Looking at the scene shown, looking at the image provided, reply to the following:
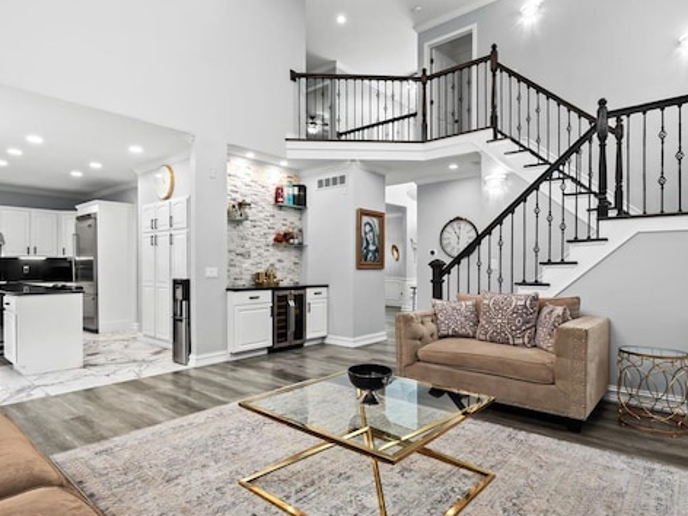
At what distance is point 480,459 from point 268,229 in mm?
4625

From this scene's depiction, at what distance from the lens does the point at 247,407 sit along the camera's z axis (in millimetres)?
2074

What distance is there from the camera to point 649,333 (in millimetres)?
3488

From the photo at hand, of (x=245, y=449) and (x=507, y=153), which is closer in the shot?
(x=245, y=449)

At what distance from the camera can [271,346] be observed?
5599 millimetres

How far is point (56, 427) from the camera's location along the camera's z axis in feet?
9.75

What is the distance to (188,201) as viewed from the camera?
536 cm

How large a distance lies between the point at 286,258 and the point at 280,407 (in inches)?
180

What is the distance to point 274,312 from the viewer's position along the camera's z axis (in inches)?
221

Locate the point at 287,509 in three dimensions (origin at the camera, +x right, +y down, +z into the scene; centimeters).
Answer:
(-27, 119, 190)

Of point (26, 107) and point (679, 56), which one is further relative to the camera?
point (679, 56)

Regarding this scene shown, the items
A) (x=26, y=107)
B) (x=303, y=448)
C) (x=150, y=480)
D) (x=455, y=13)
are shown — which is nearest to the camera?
(x=150, y=480)

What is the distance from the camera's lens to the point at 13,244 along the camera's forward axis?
7974mm

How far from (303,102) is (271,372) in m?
4.54

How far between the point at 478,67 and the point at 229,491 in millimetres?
7329

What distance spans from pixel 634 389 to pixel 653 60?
14.4ft

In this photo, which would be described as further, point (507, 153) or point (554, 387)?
point (507, 153)

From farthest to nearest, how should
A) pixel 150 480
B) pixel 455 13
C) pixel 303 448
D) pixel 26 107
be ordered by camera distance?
pixel 455 13 → pixel 26 107 → pixel 303 448 → pixel 150 480

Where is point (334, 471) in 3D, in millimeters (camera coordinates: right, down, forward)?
(-56, 1215, 2298)

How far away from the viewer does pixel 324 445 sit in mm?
2467

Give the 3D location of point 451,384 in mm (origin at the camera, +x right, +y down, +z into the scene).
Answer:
(898, 1067, 3450)

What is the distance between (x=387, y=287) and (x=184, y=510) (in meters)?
10.4

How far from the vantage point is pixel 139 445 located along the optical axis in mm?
2652
